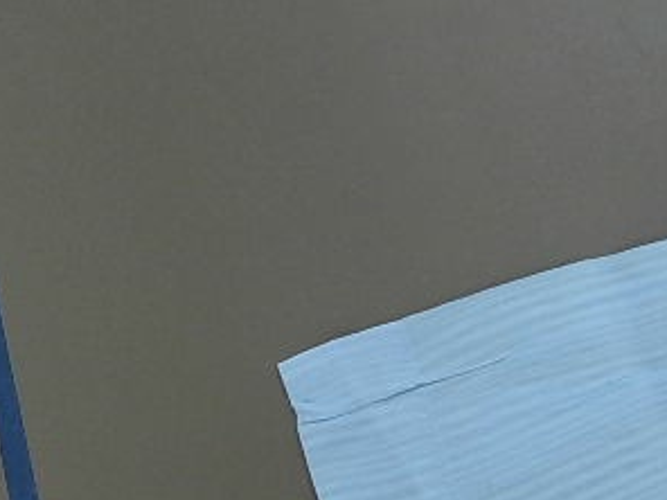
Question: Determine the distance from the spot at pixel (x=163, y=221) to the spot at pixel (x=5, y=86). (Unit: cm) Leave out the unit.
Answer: 8.2

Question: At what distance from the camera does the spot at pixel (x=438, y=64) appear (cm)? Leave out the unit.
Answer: 43.3

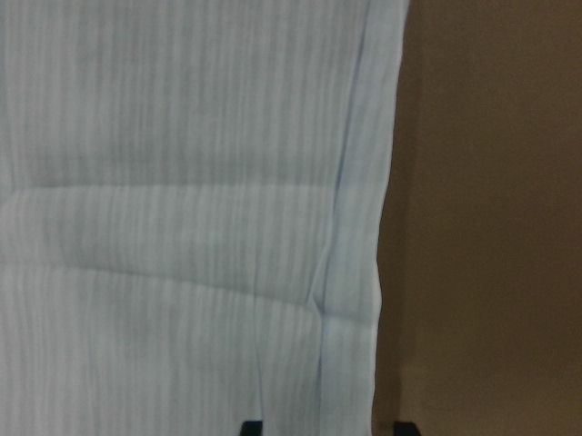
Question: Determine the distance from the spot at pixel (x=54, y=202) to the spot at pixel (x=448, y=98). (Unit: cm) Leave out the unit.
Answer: 13.8

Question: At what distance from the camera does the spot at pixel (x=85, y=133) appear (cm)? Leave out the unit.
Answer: 14.1

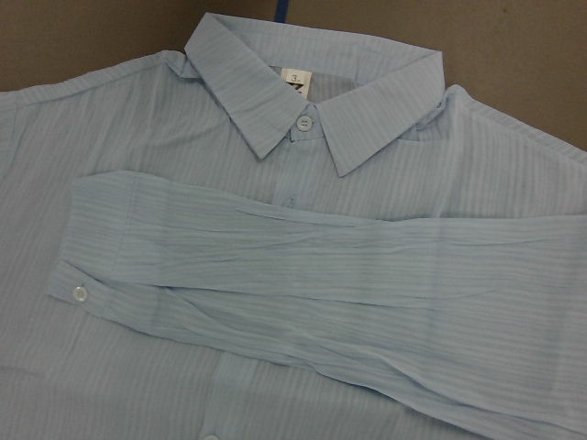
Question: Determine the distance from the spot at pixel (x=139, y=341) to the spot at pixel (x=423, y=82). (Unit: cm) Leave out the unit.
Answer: 30.1

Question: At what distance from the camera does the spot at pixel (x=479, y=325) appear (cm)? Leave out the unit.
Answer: 30.9

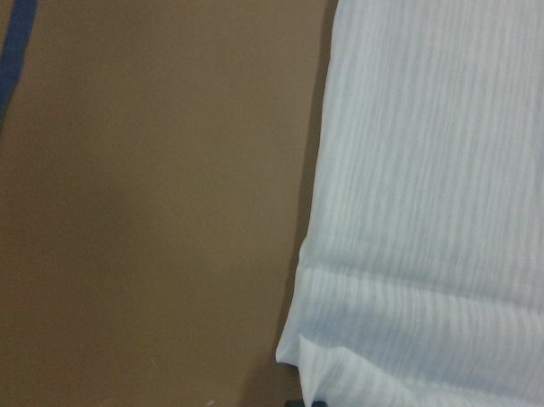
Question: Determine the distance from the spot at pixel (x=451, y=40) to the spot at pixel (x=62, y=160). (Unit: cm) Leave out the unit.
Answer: 18.3

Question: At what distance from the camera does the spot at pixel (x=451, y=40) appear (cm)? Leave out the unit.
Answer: 19.4

